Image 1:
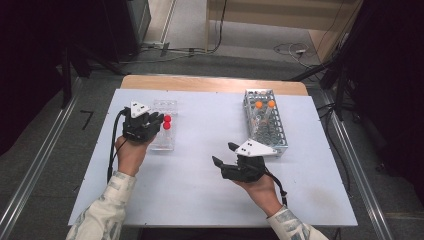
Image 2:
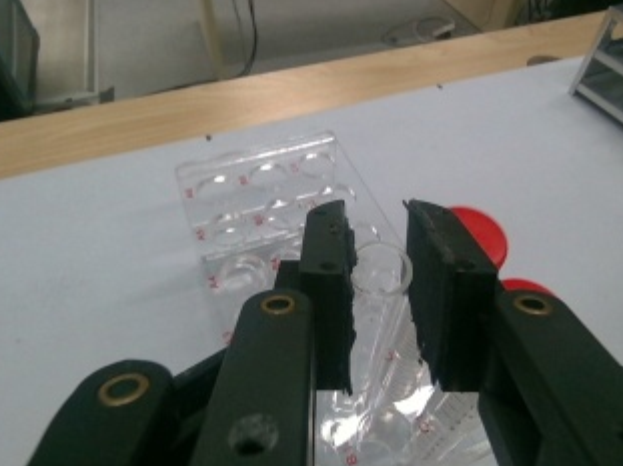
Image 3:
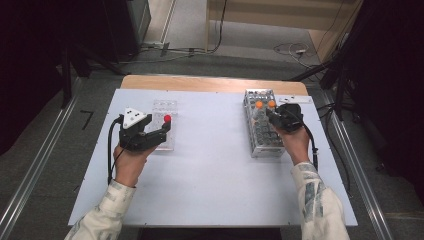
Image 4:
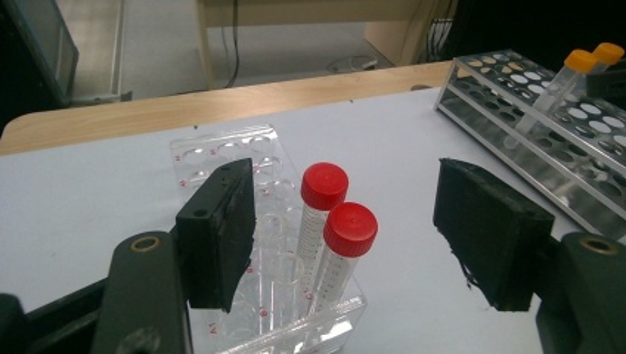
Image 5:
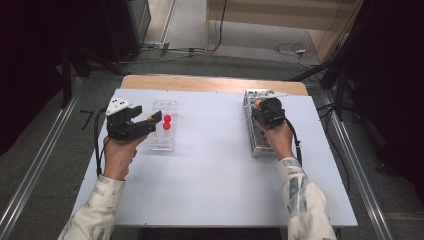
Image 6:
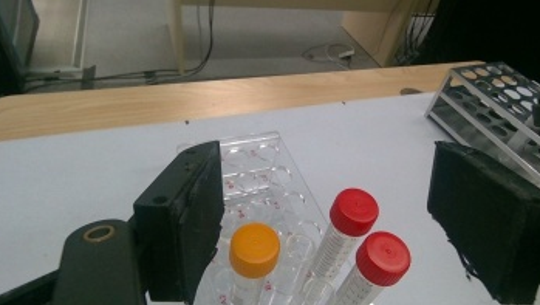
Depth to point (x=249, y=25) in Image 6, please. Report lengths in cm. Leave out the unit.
215.1
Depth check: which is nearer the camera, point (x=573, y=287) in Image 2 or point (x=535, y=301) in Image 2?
point (x=535, y=301) in Image 2
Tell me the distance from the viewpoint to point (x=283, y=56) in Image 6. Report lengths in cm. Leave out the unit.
191.5
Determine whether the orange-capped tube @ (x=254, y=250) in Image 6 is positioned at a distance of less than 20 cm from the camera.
Yes
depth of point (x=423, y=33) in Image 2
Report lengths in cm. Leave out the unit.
185.2
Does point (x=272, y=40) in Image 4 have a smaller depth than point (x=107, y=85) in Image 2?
No
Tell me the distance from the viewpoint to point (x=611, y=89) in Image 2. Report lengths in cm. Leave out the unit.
33.3
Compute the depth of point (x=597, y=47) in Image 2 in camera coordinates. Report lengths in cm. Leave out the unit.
32.8
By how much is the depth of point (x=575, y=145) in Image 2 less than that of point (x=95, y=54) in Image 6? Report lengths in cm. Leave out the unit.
136.2
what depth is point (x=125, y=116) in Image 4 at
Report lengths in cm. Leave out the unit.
38.9
